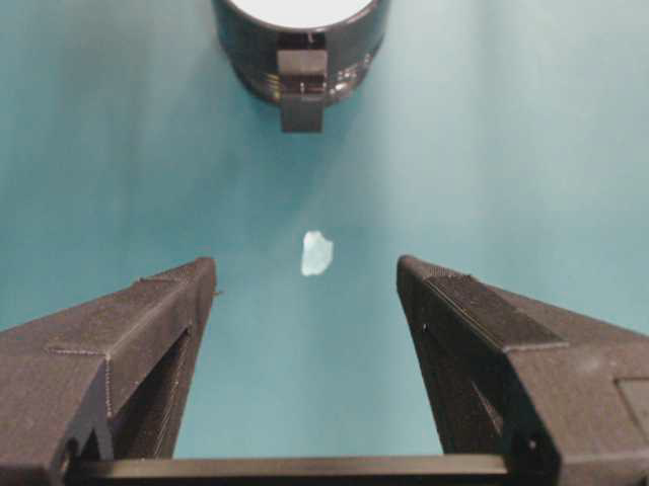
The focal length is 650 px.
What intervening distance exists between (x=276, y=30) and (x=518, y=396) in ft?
0.528

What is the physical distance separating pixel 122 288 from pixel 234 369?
0.055 m

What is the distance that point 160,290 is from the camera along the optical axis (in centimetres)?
13.0

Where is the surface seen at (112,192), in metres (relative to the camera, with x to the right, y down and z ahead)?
(-0.083, -0.019, 0.265)

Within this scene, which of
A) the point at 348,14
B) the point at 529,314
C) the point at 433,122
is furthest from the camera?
the point at 433,122

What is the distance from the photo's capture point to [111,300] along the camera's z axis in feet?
0.402

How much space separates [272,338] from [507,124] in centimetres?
13.5

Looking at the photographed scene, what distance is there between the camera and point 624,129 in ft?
0.904

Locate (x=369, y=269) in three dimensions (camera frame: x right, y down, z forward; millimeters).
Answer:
(23, 12, 258)

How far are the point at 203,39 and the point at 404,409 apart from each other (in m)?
0.178

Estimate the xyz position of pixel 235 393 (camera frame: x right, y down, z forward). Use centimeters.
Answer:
(-2.9, 5.9, 24.5)

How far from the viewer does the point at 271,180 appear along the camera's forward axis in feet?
0.878

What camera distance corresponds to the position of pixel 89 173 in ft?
0.877

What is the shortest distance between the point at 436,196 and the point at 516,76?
6.8 cm

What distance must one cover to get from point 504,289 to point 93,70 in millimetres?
197

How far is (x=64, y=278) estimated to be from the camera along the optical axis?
25.6 centimetres

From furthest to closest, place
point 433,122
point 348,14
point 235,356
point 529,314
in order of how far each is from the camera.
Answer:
point 433,122 → point 235,356 → point 348,14 → point 529,314

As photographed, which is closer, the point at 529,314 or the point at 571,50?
the point at 529,314

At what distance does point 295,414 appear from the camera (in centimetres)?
24.3

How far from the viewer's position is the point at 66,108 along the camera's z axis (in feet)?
0.902

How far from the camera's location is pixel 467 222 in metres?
0.264

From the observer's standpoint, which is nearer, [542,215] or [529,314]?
[529,314]

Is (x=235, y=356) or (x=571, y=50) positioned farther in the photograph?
(x=571, y=50)
